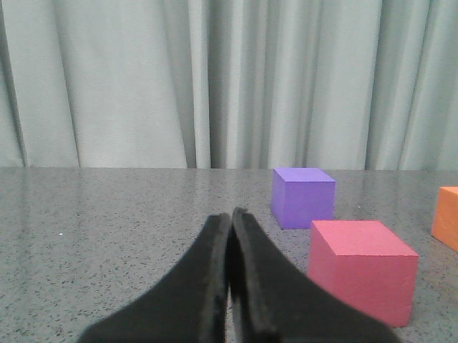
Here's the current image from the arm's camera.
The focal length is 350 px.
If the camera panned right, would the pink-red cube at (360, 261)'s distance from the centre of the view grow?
no
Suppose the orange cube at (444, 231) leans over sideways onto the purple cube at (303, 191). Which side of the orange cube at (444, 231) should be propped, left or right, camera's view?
left
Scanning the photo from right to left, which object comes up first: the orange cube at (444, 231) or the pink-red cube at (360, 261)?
the orange cube
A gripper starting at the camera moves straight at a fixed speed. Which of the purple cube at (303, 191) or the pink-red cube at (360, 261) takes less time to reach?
the pink-red cube
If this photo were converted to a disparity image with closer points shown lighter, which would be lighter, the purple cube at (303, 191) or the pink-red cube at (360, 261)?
the pink-red cube
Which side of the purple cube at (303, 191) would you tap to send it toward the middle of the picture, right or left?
right
